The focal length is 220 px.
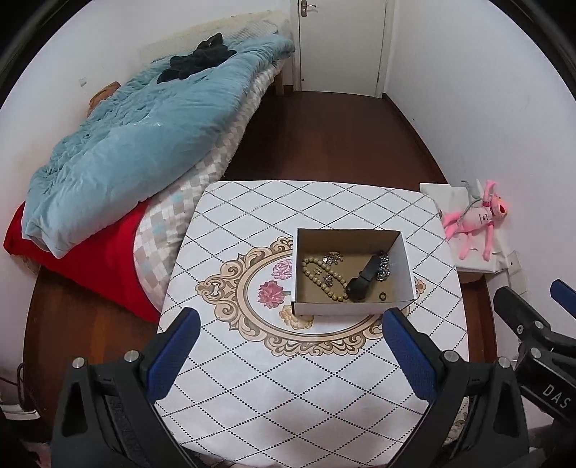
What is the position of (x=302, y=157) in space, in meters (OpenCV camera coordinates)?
(0.076, -0.518, 1.245)

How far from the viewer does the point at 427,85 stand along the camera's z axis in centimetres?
99.1

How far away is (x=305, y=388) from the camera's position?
0.275 metres

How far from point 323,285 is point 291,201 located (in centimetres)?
19.9

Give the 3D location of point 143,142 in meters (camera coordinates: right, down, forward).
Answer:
(-0.331, -0.232, 0.379)

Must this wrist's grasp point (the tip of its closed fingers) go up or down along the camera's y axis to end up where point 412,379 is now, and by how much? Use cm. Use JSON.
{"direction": "down", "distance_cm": 2.3}

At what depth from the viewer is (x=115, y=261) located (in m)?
0.370

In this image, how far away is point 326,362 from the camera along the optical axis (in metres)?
0.295

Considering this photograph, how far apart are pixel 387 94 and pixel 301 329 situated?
2.373m

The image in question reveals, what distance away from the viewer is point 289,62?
158.8 cm

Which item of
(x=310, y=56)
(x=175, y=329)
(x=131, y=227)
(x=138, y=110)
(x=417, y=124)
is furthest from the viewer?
(x=310, y=56)

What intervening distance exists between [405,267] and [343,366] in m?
0.179

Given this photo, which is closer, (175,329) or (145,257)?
(175,329)

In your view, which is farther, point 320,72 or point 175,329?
point 320,72

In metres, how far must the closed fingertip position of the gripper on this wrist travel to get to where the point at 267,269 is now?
0.254

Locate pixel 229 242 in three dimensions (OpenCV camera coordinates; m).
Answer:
(-0.115, -0.003, 0.413)

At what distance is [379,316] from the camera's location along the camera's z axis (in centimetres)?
32.8

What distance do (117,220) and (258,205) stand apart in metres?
0.322

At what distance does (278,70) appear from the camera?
1228mm

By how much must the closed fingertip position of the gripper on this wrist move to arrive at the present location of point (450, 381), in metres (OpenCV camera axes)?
(0.056, 0.012, -0.081)

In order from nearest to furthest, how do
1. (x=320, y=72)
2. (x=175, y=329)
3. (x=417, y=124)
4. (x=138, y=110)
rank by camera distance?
(x=175, y=329) < (x=138, y=110) < (x=417, y=124) < (x=320, y=72)

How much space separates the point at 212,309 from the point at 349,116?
70.49 inches

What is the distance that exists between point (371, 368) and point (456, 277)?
25.6cm

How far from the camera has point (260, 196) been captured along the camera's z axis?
47.4 centimetres

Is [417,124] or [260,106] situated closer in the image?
[417,124]

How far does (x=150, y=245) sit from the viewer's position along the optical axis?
1.279ft

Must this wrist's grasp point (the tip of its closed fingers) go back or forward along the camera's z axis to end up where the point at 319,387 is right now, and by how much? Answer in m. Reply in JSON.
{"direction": "forward", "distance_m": 0.144}
